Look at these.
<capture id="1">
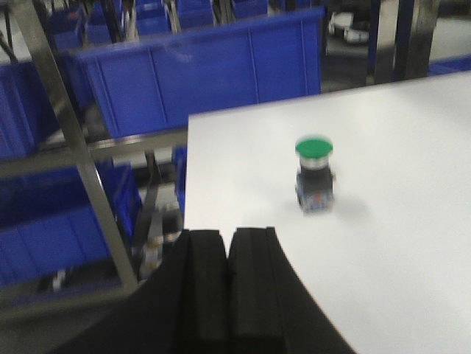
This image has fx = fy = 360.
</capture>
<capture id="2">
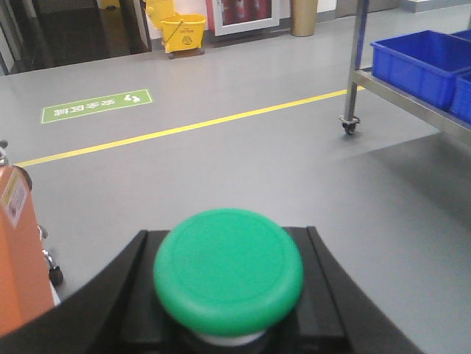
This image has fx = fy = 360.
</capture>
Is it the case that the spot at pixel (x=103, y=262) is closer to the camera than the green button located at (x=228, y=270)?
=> No.
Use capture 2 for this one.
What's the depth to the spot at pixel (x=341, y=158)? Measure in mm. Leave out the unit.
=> 1900
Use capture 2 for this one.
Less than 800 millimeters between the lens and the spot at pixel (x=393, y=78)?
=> No.
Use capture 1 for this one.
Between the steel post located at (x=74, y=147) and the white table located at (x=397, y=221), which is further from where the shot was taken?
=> steel post
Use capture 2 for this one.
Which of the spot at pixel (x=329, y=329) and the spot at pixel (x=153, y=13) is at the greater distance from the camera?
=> spot at pixel (x=153, y=13)
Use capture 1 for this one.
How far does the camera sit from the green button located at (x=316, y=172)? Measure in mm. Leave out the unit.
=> 369
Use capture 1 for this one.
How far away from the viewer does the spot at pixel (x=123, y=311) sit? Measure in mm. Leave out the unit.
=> 72
